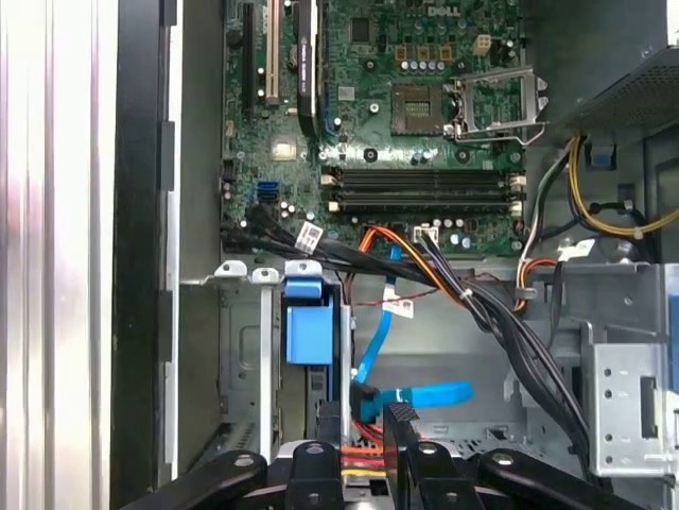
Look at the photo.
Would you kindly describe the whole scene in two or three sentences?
An open metal computer case is seen from above, with a green circuit board at the top and bundles of black, orange and yellow wires running across the middle. Blue cables and a blue plastic part sit lower down among the metal brackets. A black gripper reaches in from the bottom, and a pale, shiny surface is visible along the left side.
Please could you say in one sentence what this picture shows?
It shows the inside of an open desktop computer case, with a black gripper reaching in from the bottom edge.
What depth does the camera see the spot at (540, 136) at? Round it.
33 cm
What is the distance between the spot at (657, 415) and the spot at (307, 329), measured point to point? Round it.
17 cm
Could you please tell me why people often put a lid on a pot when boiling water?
A lid keeps the heat in, so the water boils sooner.
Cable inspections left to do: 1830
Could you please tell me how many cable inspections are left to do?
1830 cable inspections
distance camera the spot at (307, 329)
Round it.
20 cm
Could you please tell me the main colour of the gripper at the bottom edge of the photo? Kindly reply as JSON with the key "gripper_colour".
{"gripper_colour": "black"}
